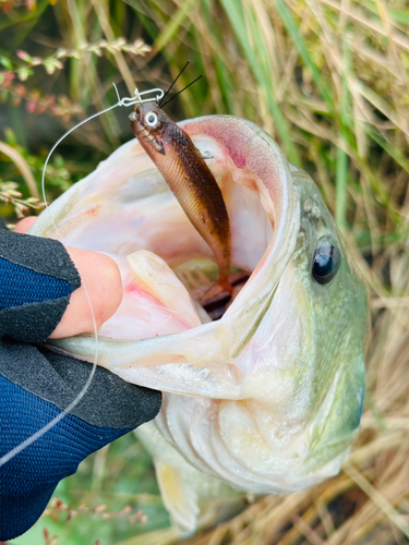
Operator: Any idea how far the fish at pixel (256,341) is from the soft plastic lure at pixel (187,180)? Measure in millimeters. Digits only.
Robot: 45
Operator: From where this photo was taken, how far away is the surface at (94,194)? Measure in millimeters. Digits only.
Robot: 209
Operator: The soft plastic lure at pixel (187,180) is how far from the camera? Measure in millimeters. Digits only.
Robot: 199
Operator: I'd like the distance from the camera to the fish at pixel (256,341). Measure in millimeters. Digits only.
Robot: 199
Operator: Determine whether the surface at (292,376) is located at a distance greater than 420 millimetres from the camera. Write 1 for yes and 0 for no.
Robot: 0
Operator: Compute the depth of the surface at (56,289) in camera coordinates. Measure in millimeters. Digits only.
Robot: 185
